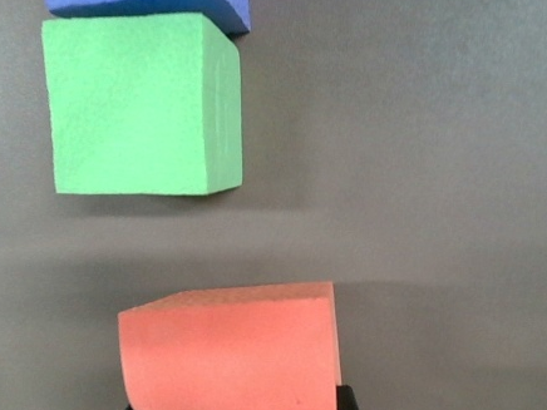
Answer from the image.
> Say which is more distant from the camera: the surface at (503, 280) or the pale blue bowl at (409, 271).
No pale blue bowl in this image.
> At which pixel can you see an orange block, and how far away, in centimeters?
(231, 354), 12.4 cm
